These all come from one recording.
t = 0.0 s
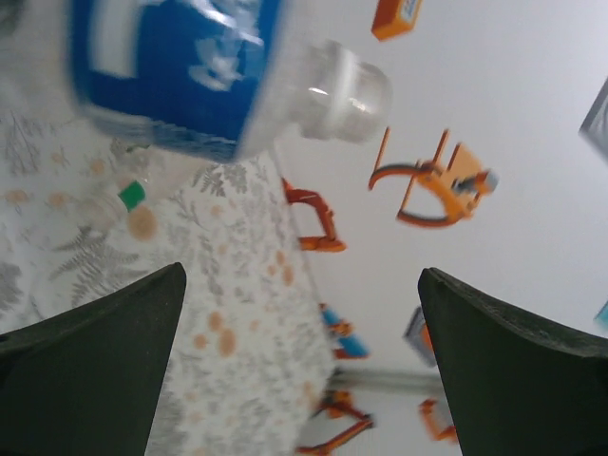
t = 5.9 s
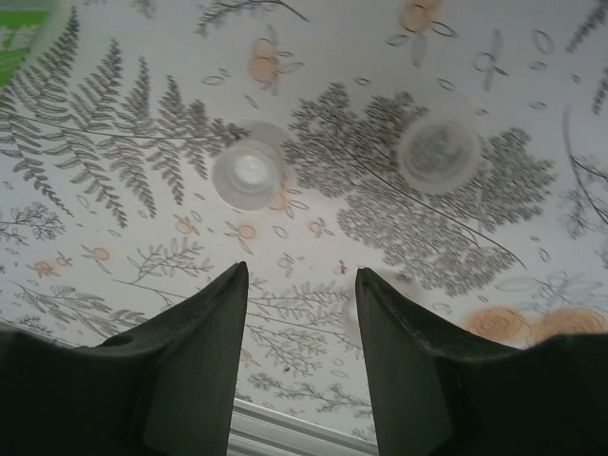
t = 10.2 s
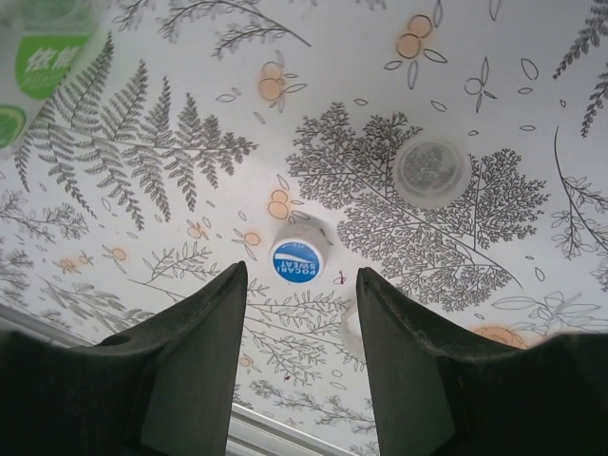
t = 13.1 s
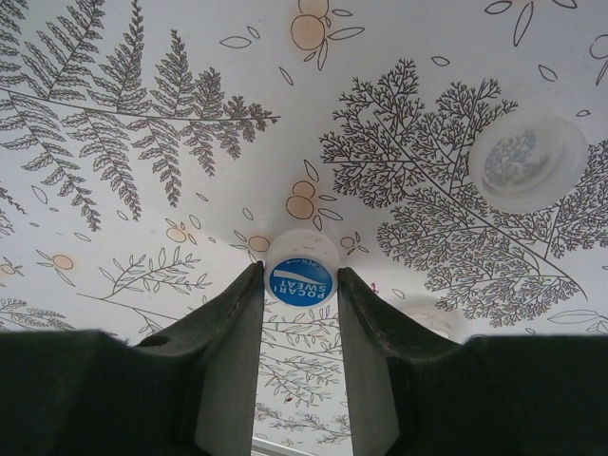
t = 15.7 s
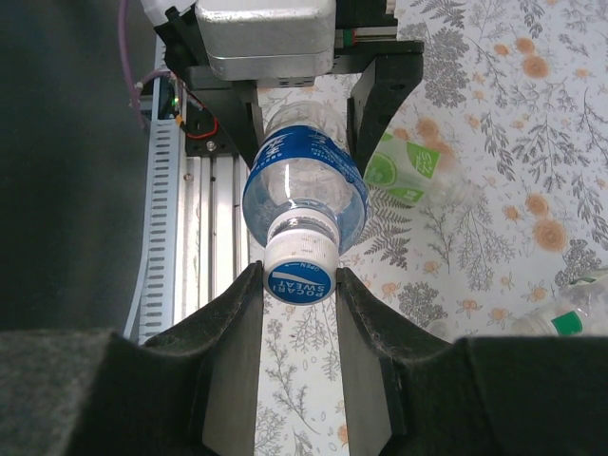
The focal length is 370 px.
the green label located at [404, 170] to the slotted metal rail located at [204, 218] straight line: 24.9 centimeters
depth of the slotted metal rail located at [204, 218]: 46.9 centimeters
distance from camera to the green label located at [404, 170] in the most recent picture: 43.0 centimeters
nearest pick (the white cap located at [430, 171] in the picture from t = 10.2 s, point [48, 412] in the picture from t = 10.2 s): Point [48, 412] in the picture from t = 10.2 s
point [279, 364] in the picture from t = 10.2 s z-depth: 24.7 centimeters
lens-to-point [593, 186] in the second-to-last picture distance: 13.2 centimeters
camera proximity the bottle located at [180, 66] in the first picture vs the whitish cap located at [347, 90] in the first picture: The bottle
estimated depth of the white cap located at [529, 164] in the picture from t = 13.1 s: 12.9 centimeters
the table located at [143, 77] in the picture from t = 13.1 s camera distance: 12.0 centimeters
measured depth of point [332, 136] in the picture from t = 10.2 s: 17.3 centimeters
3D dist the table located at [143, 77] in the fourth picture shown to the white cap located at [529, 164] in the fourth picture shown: 13.3 centimeters
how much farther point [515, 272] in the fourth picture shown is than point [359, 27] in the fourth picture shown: 4.5 centimeters
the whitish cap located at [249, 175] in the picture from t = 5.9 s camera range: 17.7 centimeters
